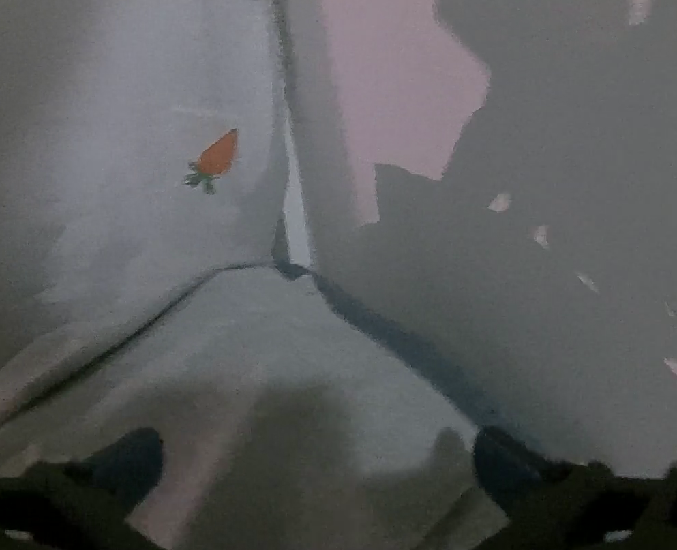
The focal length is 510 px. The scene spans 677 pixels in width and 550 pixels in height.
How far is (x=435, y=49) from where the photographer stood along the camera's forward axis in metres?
0.253

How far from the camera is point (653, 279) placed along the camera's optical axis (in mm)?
180

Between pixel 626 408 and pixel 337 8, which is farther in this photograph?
pixel 337 8

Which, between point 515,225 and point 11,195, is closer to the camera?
point 515,225

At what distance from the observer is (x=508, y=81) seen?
219 millimetres

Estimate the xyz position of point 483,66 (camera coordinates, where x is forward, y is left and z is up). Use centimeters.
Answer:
(22.8, -7.1, 10.3)

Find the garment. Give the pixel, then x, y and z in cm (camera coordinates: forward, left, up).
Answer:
(73, 140), at (31.4, 18.6, 9.7)

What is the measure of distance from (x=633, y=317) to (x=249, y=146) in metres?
0.318

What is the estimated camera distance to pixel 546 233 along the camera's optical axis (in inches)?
8.99

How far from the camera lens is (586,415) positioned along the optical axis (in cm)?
23.0

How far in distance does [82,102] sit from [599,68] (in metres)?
0.320

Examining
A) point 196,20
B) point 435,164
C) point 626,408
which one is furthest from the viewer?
point 196,20

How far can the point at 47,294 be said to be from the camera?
32.3 cm

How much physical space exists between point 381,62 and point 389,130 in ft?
0.147

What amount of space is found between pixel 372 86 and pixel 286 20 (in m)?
0.124

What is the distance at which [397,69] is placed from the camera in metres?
0.289

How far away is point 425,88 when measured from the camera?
0.271 metres

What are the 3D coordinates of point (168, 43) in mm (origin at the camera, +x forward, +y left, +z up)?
(341, 127, 177)
